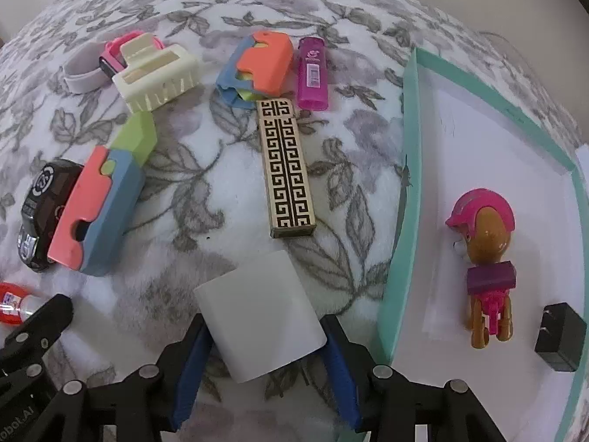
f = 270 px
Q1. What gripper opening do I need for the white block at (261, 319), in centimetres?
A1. 3.9 cm

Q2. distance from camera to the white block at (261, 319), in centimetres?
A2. 9.8 cm

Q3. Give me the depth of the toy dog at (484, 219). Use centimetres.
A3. 9.5 cm

